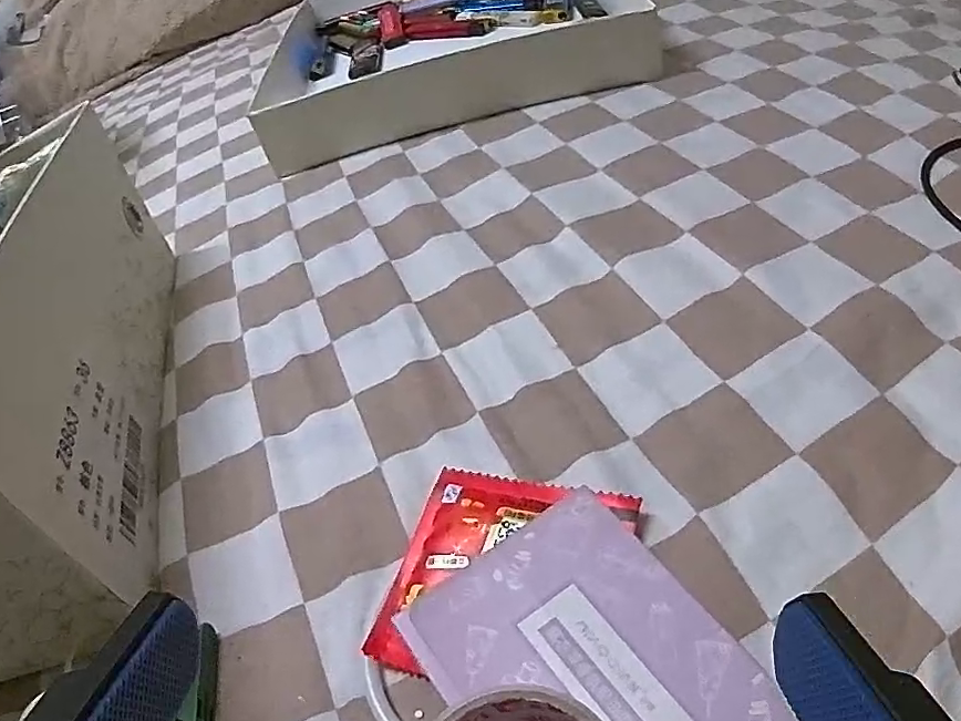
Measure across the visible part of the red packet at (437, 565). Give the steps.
Physical span: about 6.7 cm
Edges: (364, 654), (510, 479)
Apparent span = sqrt((510 - 364)^2 + (654 - 479)^2) = 228 px
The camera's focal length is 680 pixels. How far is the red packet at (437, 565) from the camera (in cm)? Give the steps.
Distance from the camera = focal length * physical span / apparent span = 680 * 6.7 / 228 = 20.0 cm
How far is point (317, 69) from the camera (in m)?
0.521
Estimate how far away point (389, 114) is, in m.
0.394
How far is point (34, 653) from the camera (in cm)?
19.1
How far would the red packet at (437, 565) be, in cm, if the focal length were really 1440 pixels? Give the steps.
Distance from the camera = focal length * physical span / apparent span = 1440 * 6.7 / 228 = 42.3 cm
